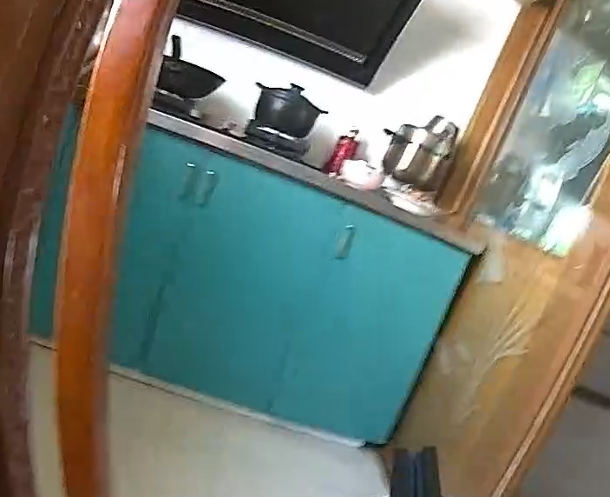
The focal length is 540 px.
straight-line distance pixel 393,109 to pixel 355,61 (feet) = 0.8
pixel 355,61 distance to camera (feet) = 6.1
pixel 393,109 depth (from camera) (feet) = 6.5
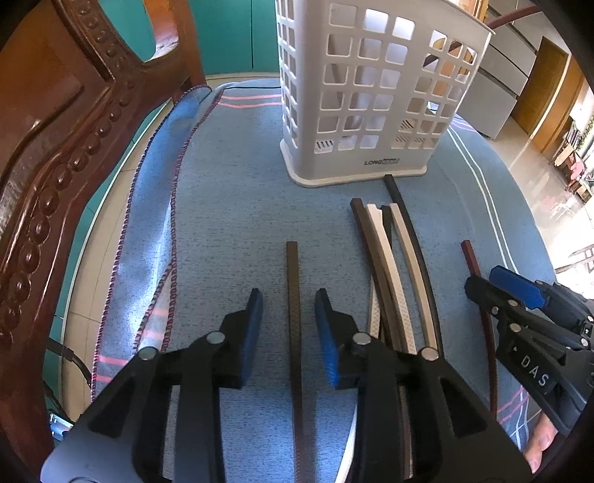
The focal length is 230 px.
straight-line distance pixel 160,221 to pixel 284,317 (feet) = 0.3
pixel 312,85 distance to camera (feet) = 0.3
pixel 278,278 depth (from camera) (feet) = 0.4
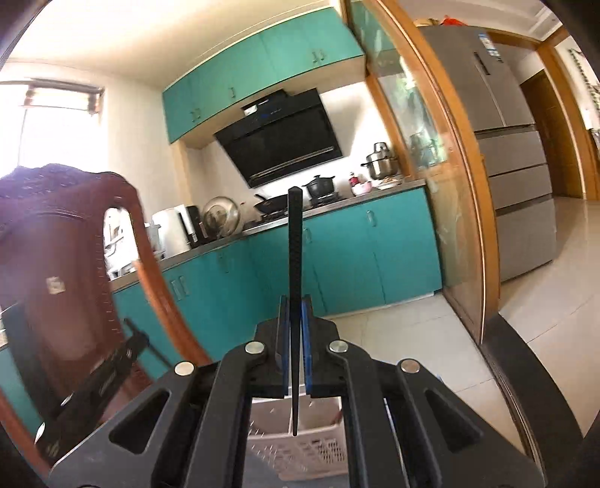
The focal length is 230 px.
straight-line distance pixel 167,239 to pixel 398,353 (feet) = 4.3
pixel 167,239 distance to camera (feet) = 3.5
pixel 398,353 depth (from camera) (feet) = 3.3
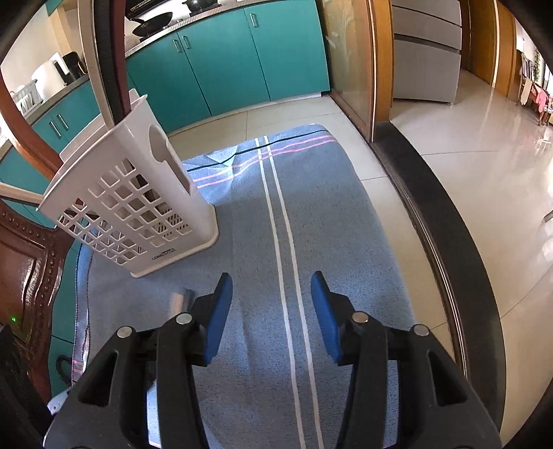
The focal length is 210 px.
straight-line distance pixel 272,75 to pixel 166,129 (feet) = 2.8
pixel 425,320 distance to camera (feet) = 1.5
pixel 329,46 depth (from camera) (feet) = 3.0
